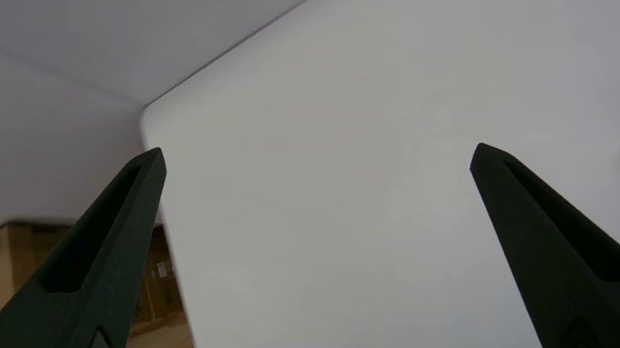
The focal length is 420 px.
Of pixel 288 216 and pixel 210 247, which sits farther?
pixel 210 247

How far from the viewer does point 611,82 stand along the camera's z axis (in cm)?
42.3

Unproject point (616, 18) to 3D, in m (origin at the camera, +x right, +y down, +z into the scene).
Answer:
(0.309, -0.157, 0.430)

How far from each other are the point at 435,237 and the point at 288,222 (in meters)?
0.184

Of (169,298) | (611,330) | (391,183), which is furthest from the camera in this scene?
(169,298)

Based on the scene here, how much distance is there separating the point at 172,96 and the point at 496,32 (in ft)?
1.554

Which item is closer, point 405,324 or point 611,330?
point 611,330

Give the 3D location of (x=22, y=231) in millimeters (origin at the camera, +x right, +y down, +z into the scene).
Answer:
(-737, 149, 1026)

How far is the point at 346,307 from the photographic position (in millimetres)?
492

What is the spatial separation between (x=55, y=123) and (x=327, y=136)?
43.6 cm

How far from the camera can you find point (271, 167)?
1.862ft

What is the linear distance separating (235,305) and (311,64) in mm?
344

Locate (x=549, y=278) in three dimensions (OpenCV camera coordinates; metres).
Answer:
(0.052, 0.023, 0.091)

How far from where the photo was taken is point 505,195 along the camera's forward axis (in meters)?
0.112

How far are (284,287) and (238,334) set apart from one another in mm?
93

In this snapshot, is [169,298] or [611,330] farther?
[169,298]

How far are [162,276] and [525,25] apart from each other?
1.331 metres

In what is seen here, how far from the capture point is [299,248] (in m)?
0.530

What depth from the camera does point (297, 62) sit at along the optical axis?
579 mm

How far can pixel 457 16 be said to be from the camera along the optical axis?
497 mm

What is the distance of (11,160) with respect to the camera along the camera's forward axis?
2.243 feet

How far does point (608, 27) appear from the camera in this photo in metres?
0.432

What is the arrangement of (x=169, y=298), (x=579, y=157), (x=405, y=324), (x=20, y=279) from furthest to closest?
(x=169, y=298) > (x=20, y=279) > (x=405, y=324) > (x=579, y=157)
